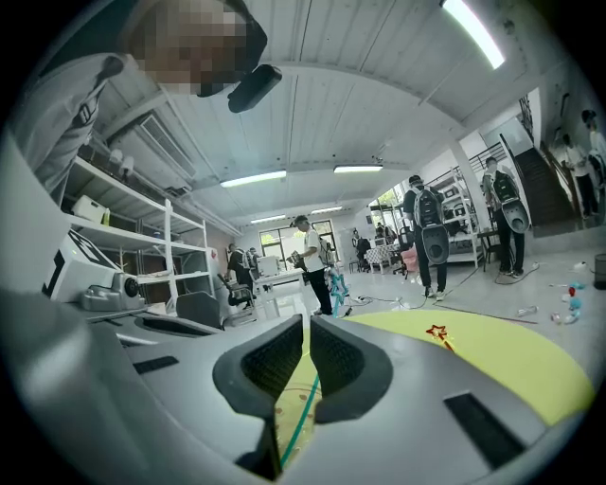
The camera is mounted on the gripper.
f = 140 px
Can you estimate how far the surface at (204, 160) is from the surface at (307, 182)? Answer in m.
2.48 m
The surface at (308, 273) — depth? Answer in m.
2.07 m
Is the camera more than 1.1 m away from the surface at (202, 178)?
yes
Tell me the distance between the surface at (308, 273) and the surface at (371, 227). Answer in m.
4.06 m
